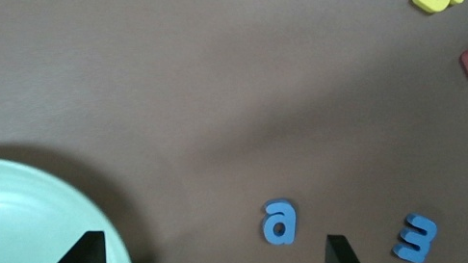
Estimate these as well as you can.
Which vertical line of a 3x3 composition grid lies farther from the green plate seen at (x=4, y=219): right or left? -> Right.
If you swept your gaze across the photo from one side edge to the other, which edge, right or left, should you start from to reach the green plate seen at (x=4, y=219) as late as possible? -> Right.
